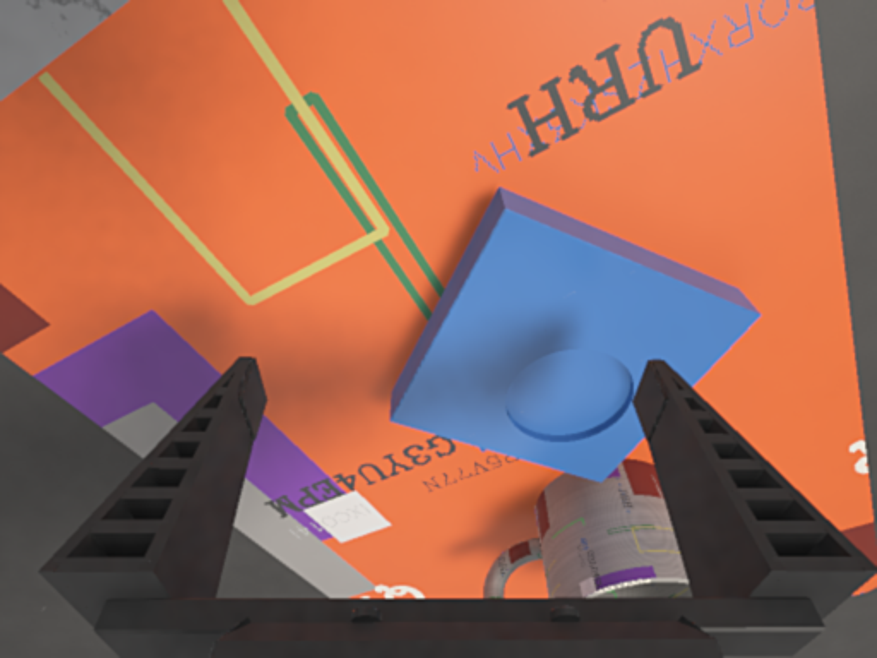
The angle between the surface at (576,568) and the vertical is 1 degree.
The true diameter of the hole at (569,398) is 2 inches.
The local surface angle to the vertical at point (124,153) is 90 degrees.
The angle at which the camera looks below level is 53 degrees.
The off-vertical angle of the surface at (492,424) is 90 degrees.
